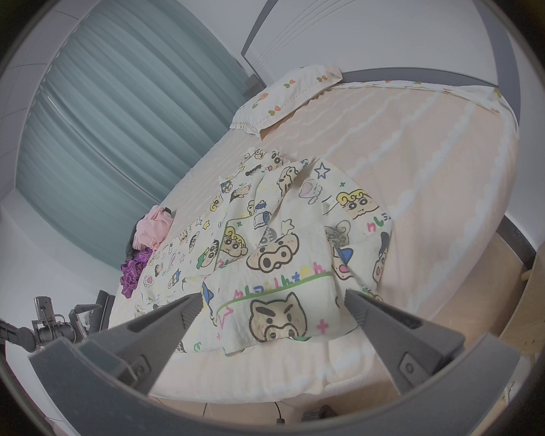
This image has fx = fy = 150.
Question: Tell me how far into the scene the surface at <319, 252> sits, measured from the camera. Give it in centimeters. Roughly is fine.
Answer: Roughly 11 centimeters from the viewpoint.

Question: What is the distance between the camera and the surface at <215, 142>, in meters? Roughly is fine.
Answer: It's roughly 1.43 meters from the lens.

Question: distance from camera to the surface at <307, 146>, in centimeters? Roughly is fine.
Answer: Roughly 29 centimeters.

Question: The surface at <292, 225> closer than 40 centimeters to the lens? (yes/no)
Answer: Yes

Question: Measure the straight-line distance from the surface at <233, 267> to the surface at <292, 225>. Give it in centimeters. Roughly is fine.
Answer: Close to 8 centimeters.

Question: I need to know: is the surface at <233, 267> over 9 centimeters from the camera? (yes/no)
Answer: Yes

